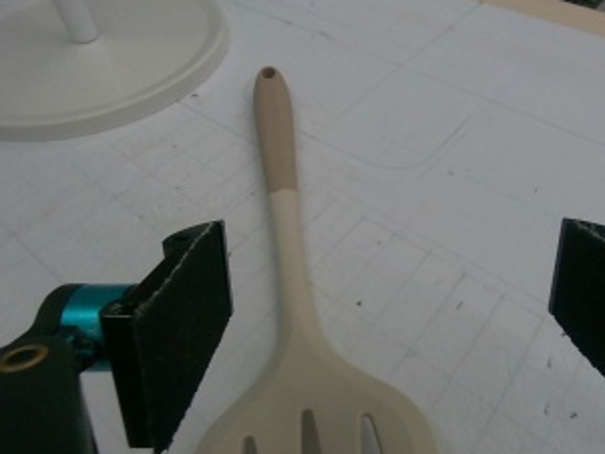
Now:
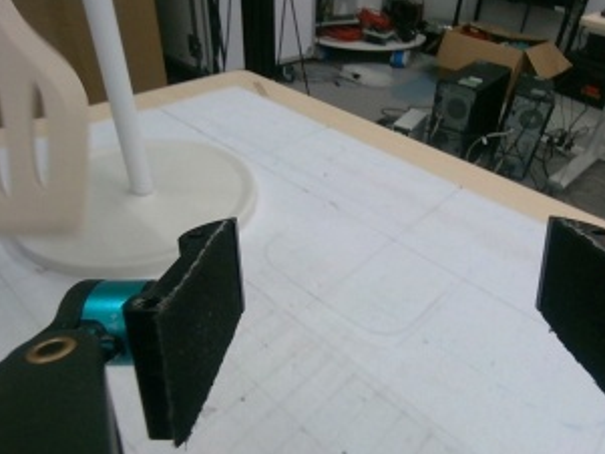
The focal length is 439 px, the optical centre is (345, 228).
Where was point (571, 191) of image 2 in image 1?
hidden
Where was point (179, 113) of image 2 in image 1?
out of view
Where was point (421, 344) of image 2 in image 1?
[444, 176]
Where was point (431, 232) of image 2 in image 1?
[447, 53]
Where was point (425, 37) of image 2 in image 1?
out of view
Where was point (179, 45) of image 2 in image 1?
out of view
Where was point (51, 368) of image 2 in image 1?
on the gripper
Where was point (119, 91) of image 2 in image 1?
out of view
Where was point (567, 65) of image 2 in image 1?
out of view
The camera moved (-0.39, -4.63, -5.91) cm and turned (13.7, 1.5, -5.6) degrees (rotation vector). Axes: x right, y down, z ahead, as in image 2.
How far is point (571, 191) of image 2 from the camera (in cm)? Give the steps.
Match in image 1: hidden, so can't triangulate
Depth ≈ 177.7 cm
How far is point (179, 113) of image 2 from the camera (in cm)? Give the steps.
Match in image 1: out of view, so can't triangulate
Depth ≈ 57.8 cm
